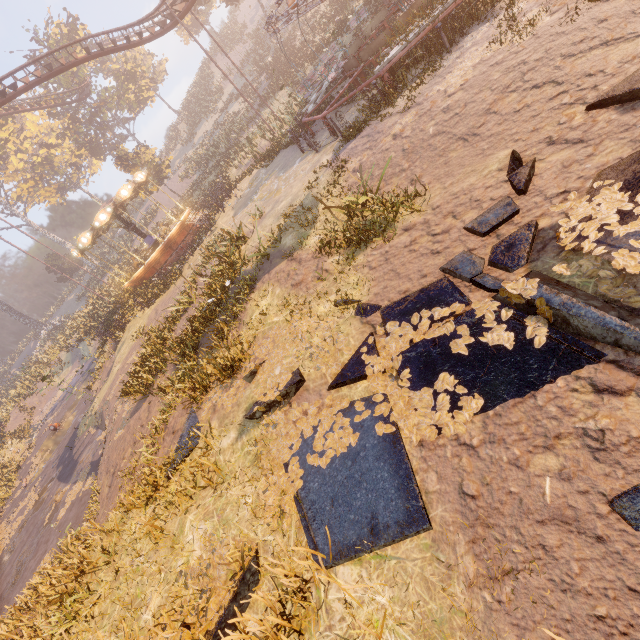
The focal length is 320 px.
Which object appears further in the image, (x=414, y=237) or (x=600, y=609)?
(x=414, y=237)

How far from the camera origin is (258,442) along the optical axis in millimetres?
5000

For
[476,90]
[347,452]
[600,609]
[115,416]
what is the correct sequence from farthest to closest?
1. [115,416]
2. [476,90]
3. [347,452]
4. [600,609]

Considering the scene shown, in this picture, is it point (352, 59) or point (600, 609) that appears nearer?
point (600, 609)

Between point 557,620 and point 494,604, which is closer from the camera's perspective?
point 557,620

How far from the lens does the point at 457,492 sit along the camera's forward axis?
9.52ft

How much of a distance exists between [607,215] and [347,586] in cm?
435

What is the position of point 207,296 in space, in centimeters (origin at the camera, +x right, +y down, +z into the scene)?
(-351, -73, 999)

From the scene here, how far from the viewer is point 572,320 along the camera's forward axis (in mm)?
2932

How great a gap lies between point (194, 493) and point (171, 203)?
45.1m

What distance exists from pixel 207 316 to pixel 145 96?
56.3 m

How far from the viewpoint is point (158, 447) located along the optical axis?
6824mm

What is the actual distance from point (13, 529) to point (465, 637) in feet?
60.5

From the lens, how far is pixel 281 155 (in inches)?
728

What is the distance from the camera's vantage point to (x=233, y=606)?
356 centimetres

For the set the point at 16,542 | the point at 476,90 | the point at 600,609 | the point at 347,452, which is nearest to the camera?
the point at 600,609

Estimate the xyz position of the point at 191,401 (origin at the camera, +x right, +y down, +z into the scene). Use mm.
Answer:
(-2929, 1857, 7293)

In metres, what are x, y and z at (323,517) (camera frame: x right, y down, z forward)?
(0.04, 2.24, 3.62)

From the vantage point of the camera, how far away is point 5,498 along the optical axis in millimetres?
17359

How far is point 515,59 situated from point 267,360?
729 centimetres

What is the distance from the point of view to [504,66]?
614 cm

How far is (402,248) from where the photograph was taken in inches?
221

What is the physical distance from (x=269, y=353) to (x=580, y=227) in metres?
4.86
